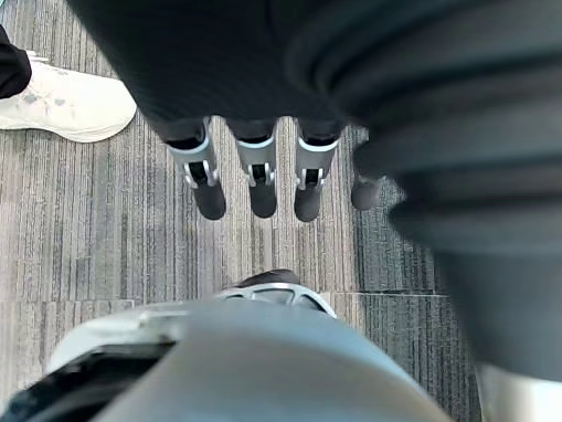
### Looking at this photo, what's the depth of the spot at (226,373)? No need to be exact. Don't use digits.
four inches

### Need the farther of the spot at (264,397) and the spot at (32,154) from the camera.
the spot at (32,154)

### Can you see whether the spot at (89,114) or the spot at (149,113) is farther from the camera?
the spot at (89,114)

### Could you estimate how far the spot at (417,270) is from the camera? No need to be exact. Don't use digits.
twenty-one inches

